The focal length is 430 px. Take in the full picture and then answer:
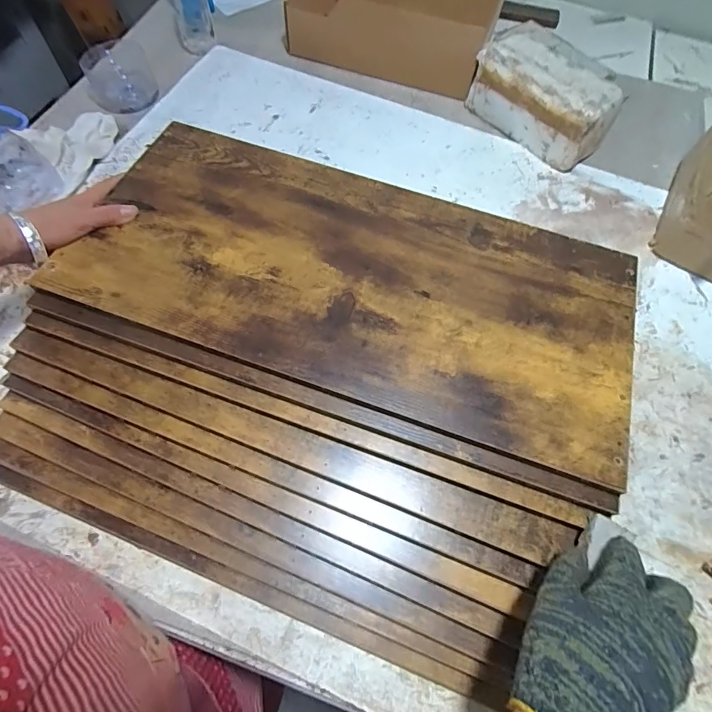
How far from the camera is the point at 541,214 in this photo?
0.681 meters

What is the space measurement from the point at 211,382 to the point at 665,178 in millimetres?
828

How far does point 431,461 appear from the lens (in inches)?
15.29

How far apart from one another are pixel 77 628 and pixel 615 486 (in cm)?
41.3

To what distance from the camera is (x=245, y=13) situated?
945 mm

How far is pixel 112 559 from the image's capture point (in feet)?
1.397

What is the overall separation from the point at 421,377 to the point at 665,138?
74.5cm

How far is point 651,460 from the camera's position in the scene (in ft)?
1.666

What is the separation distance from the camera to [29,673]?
8.52 inches

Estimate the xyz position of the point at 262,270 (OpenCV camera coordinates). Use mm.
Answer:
(-98, -89, 447)

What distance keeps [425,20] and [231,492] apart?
3.404ft

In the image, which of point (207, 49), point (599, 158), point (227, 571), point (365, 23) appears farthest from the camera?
point (365, 23)

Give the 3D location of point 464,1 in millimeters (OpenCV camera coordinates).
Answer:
(225, -735, 884)

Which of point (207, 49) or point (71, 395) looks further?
point (207, 49)

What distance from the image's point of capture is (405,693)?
39.0cm

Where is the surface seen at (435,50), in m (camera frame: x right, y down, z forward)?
(0.181, -0.690, 0.964)

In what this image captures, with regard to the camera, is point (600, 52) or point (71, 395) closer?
point (71, 395)

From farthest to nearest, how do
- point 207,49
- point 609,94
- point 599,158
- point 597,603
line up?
point 207,49 → point 599,158 → point 609,94 → point 597,603

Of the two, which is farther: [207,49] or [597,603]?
[207,49]

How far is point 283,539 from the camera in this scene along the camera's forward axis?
0.402 meters

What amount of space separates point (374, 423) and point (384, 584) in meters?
0.147

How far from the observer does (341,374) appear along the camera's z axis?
1.306 ft

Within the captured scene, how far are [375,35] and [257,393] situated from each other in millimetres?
933
